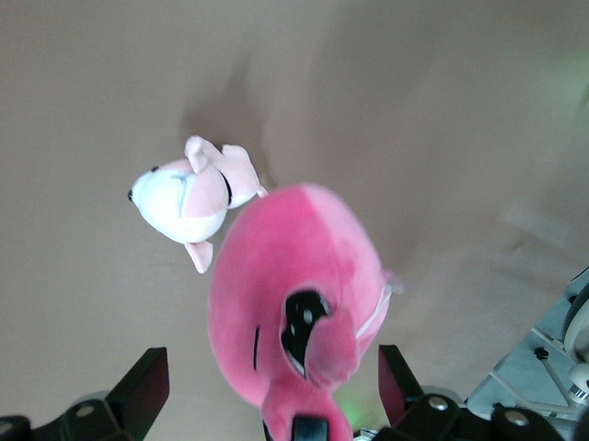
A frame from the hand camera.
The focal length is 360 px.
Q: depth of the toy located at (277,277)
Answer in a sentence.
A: The distance from the camera to the toy located at (277,277) is 0.203 m.
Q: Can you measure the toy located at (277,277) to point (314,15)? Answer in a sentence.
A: The estimated distance from point (314,15) to the toy located at (277,277) is 0.408 m.
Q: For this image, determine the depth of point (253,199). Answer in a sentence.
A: The range from the camera to point (253,199) is 0.552 m.
